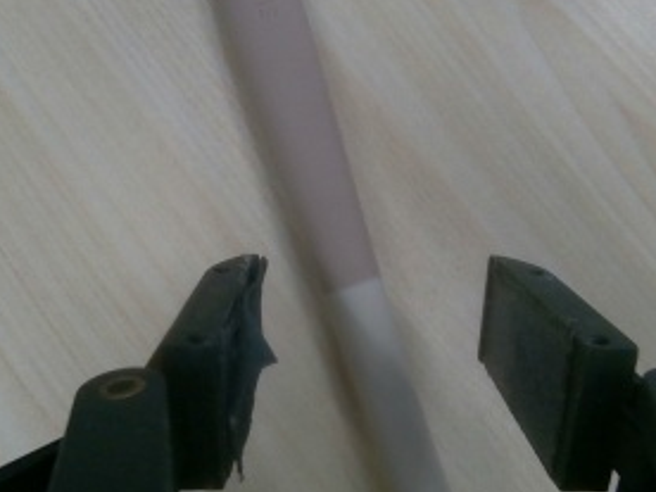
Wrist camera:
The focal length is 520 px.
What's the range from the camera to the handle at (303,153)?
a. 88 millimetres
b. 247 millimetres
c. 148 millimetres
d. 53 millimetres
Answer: c. 148 millimetres
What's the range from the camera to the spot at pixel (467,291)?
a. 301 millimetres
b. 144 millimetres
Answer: b. 144 millimetres
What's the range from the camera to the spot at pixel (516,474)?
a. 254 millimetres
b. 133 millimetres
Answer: b. 133 millimetres
